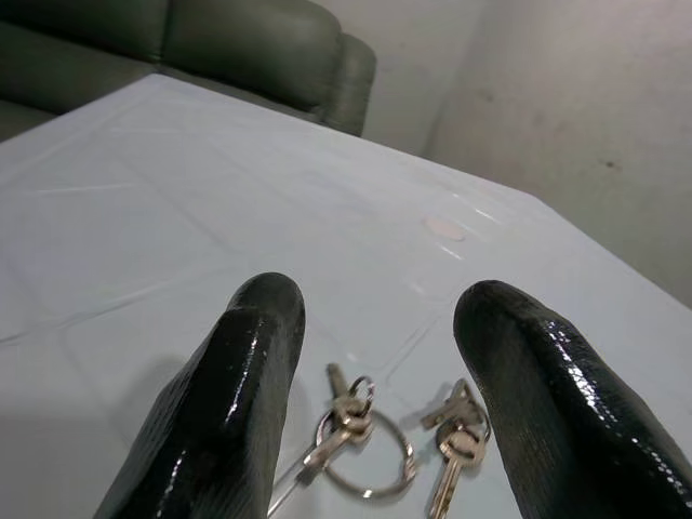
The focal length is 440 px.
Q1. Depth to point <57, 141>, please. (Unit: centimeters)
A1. 34.4

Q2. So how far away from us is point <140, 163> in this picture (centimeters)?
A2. 36.4

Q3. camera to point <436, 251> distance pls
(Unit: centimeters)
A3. 43.1

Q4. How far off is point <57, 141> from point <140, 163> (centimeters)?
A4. 6.1

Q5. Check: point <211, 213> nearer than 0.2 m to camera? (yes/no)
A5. No

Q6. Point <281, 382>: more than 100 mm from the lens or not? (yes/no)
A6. No

